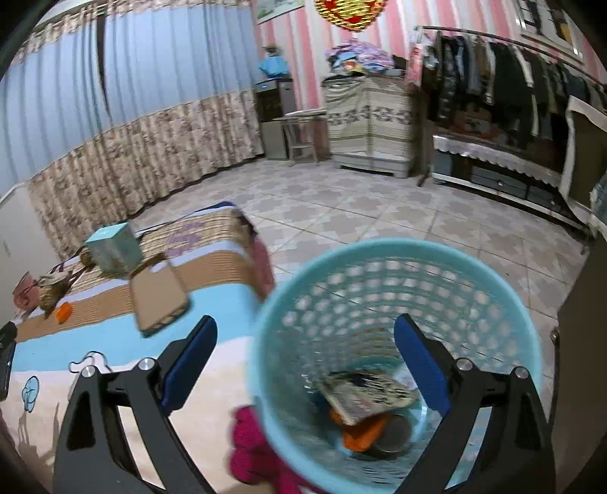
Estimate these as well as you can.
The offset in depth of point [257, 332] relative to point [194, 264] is -12.2 cm.
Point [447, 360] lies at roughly 6.8 cm from the camera.
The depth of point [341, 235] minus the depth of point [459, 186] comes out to -40.8 cm.
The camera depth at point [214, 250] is 31.5 cm.
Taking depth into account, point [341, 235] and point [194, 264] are 96.4 cm apart.
